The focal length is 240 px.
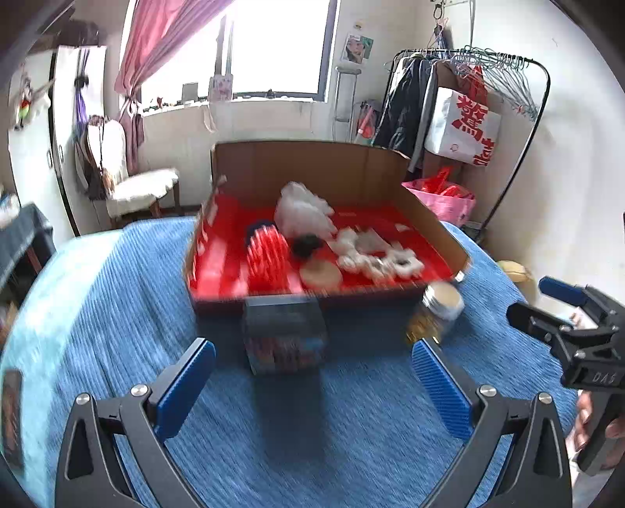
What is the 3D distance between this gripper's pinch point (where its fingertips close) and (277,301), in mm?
79

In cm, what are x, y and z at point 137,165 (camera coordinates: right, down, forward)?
(-146.9, -87.8, 145.6)

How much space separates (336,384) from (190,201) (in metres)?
2.051

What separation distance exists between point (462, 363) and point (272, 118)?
6.091 feet

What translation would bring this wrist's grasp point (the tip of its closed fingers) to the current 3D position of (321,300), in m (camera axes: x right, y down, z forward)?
(0.009, -0.004, 0.126)

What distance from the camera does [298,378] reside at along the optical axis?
0.710ft

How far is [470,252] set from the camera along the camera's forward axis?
0.428 metres

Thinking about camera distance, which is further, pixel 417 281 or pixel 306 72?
pixel 306 72

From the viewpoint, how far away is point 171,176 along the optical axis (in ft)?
4.655

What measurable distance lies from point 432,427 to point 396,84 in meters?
1.294

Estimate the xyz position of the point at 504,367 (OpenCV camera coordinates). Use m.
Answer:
(0.259, 0.129, 0.227)

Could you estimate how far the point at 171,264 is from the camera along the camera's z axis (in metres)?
0.310

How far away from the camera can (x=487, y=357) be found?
0.242 m

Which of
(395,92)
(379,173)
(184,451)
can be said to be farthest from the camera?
(395,92)

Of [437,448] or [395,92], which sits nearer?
[437,448]

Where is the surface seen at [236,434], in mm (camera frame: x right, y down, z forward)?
(-67, 142, 165)

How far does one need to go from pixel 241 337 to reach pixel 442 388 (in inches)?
8.28

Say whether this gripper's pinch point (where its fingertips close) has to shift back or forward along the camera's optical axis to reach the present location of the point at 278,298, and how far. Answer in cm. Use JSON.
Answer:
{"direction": "forward", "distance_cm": 7.6}

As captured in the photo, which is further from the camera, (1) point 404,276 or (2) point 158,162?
(2) point 158,162

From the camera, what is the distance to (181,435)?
0.151 metres

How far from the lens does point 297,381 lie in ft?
0.703

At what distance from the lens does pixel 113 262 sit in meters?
0.296

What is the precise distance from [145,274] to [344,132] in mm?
1769

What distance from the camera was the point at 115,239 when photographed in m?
0.354

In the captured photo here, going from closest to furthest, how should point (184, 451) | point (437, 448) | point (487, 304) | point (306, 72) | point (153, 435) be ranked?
1. point (153, 435)
2. point (184, 451)
3. point (437, 448)
4. point (487, 304)
5. point (306, 72)

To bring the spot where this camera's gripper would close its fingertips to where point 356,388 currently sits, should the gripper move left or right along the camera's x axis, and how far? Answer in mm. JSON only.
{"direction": "right", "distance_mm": 43}

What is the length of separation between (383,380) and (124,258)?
41.2 centimetres
